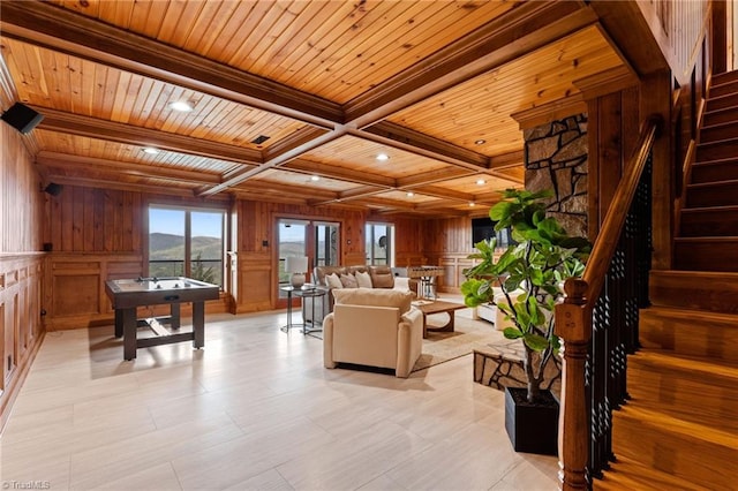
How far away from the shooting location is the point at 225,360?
417cm

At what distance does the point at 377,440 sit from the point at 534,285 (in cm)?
154

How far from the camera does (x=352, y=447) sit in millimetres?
2326

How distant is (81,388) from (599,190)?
487 centimetres

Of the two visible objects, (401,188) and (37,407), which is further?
(401,188)

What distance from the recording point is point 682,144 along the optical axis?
2.47 metres

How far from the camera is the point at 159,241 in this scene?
6.87 metres

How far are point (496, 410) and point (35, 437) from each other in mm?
3480

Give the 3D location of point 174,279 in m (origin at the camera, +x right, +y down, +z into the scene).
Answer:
(-3.28, 0.57, 5.74)

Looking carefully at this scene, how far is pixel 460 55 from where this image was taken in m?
2.11

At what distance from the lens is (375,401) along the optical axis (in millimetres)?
3039

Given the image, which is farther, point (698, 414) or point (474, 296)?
point (474, 296)

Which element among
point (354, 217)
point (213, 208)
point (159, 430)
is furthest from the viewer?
point (354, 217)

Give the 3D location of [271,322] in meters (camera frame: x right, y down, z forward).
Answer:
(-1.85, 1.45, 6.45)

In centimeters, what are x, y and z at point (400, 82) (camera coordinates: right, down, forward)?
(23, -120, 250)

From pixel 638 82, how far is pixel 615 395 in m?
2.02

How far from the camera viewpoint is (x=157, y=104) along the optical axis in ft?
9.82

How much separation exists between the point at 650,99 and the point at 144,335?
6.64m

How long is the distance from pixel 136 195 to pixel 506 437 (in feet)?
23.3

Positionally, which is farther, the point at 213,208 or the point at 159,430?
the point at 213,208

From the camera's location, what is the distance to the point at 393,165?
511 cm

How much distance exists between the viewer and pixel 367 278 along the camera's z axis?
275 inches

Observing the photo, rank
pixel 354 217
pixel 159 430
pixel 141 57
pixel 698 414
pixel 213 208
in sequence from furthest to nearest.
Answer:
pixel 354 217 > pixel 213 208 > pixel 159 430 > pixel 141 57 > pixel 698 414
